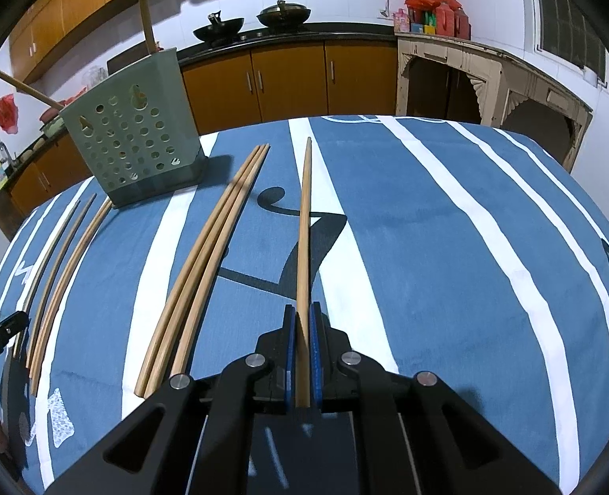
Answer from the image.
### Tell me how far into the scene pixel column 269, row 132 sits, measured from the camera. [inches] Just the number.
11.9

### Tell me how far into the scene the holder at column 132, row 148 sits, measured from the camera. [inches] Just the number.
7.3

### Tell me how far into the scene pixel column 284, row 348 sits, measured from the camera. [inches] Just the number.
3.4

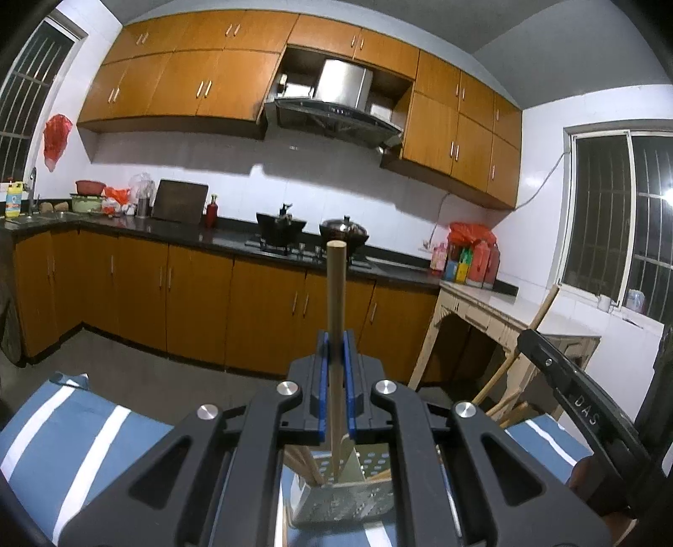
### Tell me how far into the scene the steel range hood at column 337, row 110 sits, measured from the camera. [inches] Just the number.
50.6

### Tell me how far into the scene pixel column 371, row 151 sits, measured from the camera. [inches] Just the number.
71.1

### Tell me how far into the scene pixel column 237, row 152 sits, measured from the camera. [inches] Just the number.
64.5

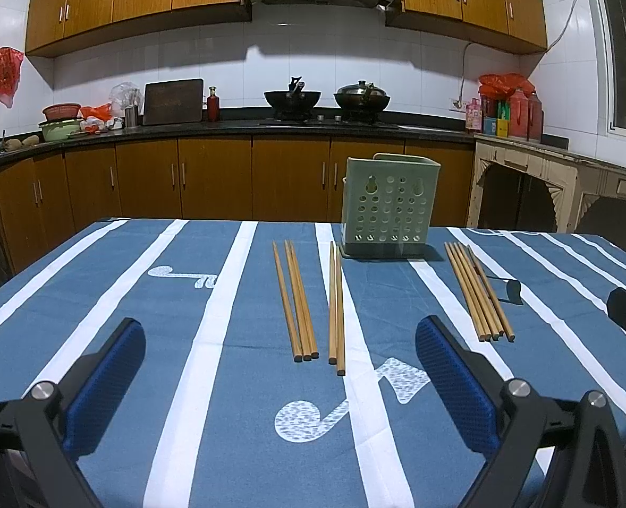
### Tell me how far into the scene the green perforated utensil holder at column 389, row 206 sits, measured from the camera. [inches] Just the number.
17.6

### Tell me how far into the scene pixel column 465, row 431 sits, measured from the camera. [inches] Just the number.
3.0

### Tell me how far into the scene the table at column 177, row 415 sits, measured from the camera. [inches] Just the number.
8.1

